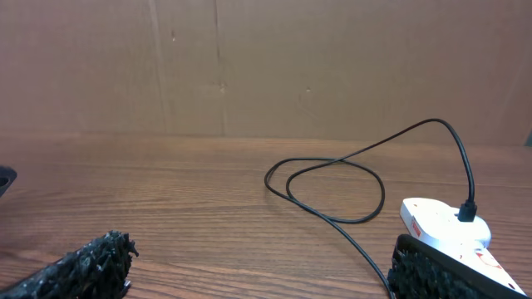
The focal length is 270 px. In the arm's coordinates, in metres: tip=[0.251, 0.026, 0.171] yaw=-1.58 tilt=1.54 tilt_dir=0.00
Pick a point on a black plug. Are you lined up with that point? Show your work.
Black plug: at (468, 208)
Spot straight below the gripper: below the image
Error right in the image ≈ 0.210 m
Error up in the image ≈ 0.155 m
Image right, in the arm's axes = (cos(yaw), sin(yaw)) = (cos(-1.58), sin(-1.58)) = (-0.009, -1.000)
Image up, in the arm's axes = (-sin(yaw), cos(yaw)) = (1.000, -0.009)
Move = error right × image right + error up × image up = 0.210 × (-0.009, -1.000) + 0.155 × (1.000, -0.009) = (0.153, -0.211) m
Goal = tip + move = (0.251, 0.026) + (0.153, -0.211) = (0.404, -0.185) m
Distance to move = √(0.153² + (-0.211)²) = 0.261 m
Lined up (within 0.02 m)? 0.261 ≥ 0.02, so no
